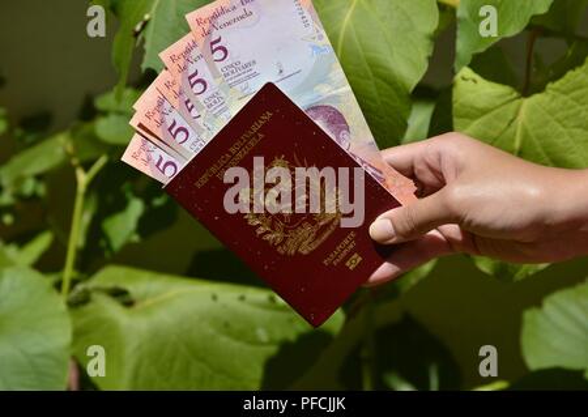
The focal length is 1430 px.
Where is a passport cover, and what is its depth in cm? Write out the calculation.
Pixel: (280, 235)
Edge pixels: (228, 126), (345, 298)
Size in pixels = sqrt((345 - 228)^2 + (298 - 126)^2) = 208 px
True size: about 12.4 cm
Depth = focal length * true size / size in pixels = 1430 * 12.4 / 208 = 85.2 cm
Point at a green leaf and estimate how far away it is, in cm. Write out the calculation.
Pixel: (192, 335)
Edge pixels: (75, 322), (323, 345)
Size in pixels = sqrt((323 - 75)^2 + (345 - 322)^2) = 249 px
True size: about 18.4 cm
Depth = focal length * true size / size in pixels = 1430 * 18.4 / 249 = 105.7 cm
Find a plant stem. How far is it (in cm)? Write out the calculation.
Pixel: (76, 220)
Edge pixels: (62, 294), (102, 156)
Size in pixels = sqrt((102 - 62)^2 + (294 - 156)^2) = 144 px
True size: about 11.7 cm
Depth = focal length * true size / size in pixels = 1430 * 11.7 / 144 = 116.2 cm
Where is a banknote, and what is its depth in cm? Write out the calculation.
Pixel: (197, 81)
Edge pixels: (174, 43), (224, 124)
Size in pixels = sqrt((224 - 174)^2 + (124 - 43)^2) = 95 px
True size: about 5.6 cm
Depth = focal length * true size / size in pixels = 1430 * 5.6 / 95 = 84.3 cm
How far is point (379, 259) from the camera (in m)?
0.873
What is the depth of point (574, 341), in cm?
109.9
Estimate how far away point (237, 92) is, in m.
0.839
